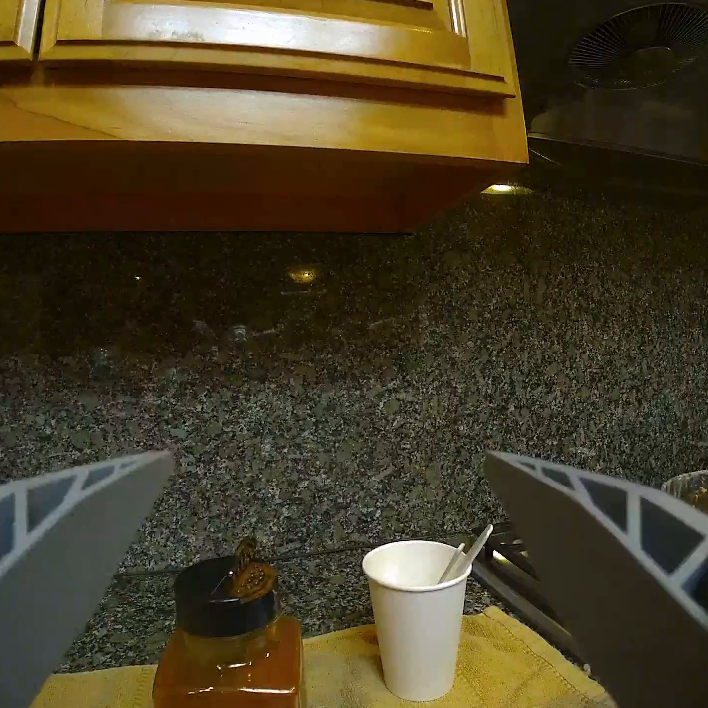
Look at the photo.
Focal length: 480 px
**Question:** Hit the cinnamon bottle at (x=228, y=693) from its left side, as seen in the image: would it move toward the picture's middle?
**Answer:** yes

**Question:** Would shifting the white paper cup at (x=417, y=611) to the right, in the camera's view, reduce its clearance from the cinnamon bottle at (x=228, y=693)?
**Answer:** no

